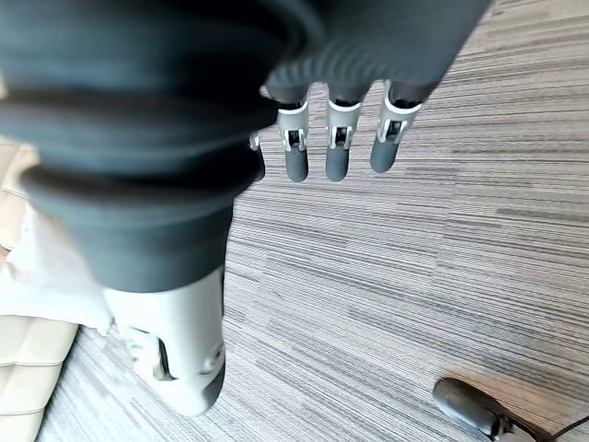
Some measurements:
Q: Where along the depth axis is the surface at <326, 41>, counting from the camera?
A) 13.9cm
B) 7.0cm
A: B
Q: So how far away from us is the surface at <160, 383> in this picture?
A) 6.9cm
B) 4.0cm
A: A
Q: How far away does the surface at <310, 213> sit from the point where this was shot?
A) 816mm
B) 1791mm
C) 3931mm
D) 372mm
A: A
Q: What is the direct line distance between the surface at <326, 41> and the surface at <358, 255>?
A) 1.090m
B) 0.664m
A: B
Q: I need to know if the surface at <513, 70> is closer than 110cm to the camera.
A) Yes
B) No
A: A
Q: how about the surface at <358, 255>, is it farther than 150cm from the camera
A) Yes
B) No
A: B
